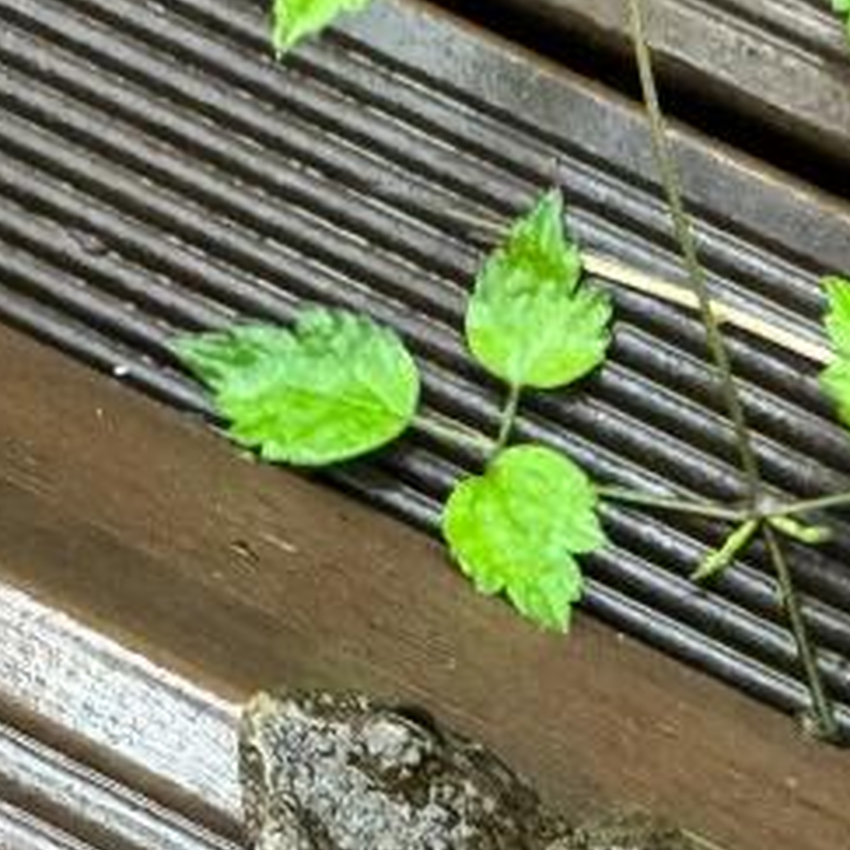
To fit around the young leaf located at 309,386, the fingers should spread 1.2 cm.
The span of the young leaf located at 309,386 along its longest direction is 1.8 cm.
